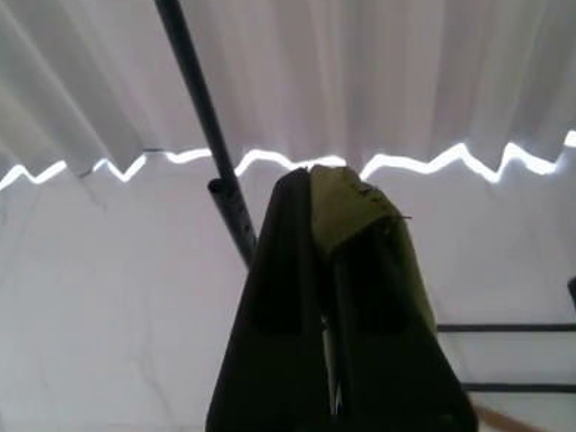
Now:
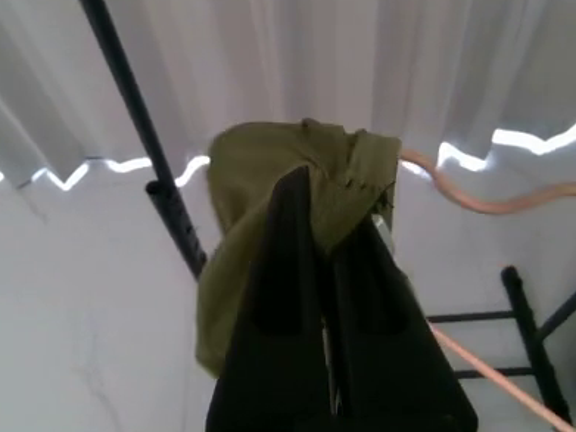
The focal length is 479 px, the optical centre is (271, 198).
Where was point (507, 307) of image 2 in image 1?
[575, 319]
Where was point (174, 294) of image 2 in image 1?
[226, 287]
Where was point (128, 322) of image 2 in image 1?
[181, 312]
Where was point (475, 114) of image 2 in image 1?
[545, 115]
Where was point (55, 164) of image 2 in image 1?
[114, 155]
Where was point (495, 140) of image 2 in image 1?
[568, 143]
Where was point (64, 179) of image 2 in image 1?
[123, 169]
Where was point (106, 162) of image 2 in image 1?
[165, 154]
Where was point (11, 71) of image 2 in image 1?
[78, 64]
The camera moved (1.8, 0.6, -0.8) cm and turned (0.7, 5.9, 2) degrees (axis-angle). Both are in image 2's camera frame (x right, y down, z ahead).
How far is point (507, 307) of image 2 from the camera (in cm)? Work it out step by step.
Match in image 1: (575, 319)
Lens distortion: small
With the camera's turn undone = (575, 319) rotated by (-0.7, -5.9, -2) degrees = (514, 309)
Shift in x = 514 - 507 = 7 px, too small to triangulate
Depth by eye ~ 124.1 cm
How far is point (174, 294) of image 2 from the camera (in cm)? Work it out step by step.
Match in image 1: (226, 287)
Lens distortion: small
With the camera's turn undone = (226, 287) rotated by (-0.7, -5.9, -2) degrees = (179, 297)
Shift in x = 179 - 174 = 5 px, too small to triangulate
Depth by eye ~ 135.8 cm
